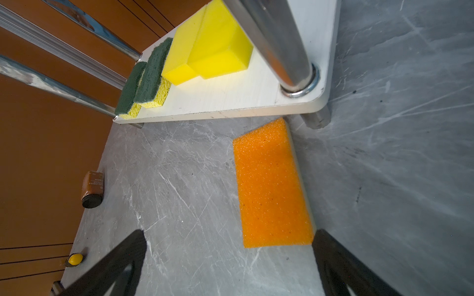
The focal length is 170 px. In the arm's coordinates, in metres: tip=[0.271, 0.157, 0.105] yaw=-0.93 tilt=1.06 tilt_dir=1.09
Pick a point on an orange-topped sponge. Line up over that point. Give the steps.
Orange-topped sponge: pixel (277, 219)
Going straight down, the gripper lands at: (281, 233)
Error right in the image ≈ -0.002 m
Error up in the image ≈ 0.010 m
Image right, in the arm's axes = (cos(yaw), sin(yaw)) = (cos(-0.93), sin(-0.93)) = (0.598, -0.802)
Image up, in the arm's axes = (-sin(yaw), cos(yaw)) = (0.802, 0.598)
Move = error right × image right + error up × image up = -0.002 × (0.598, -0.802) + 0.010 × (0.802, 0.598) = (0.007, 0.008) m
Goal = tip + move = (0.271, 0.157) + (0.007, 0.008) = (0.278, 0.165) m
Distance to move = √(0.007² + 0.008²) = 0.011 m
Lined up before the move (within 0.02 m)? 0.011 < 0.02, so yes
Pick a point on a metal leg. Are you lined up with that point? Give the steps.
Metal leg: pixel (316, 120)
Going straight down, the gripper lands at: (281, 233)
Error right in the image ≈ 0.048 m
Error up in the image ≈ 0.091 m
Image right, in the arm's axes = (cos(yaw), sin(yaw)) = (cos(-0.93), sin(-0.93)) = (0.598, -0.802)
Image up, in the arm's axes = (-sin(yaw), cos(yaw)) = (0.802, 0.598)
Move = error right × image right + error up × image up = 0.048 × (0.598, -0.802) + 0.091 × (0.802, 0.598) = (0.102, 0.016) m
Goal = tip + move = (0.271, 0.157) + (0.102, 0.016) = (0.373, 0.173) m
Distance to move = √(0.102² + 0.016²) = 0.103 m
Lined up (within 0.02 m)? 0.103 ≥ 0.02, so no
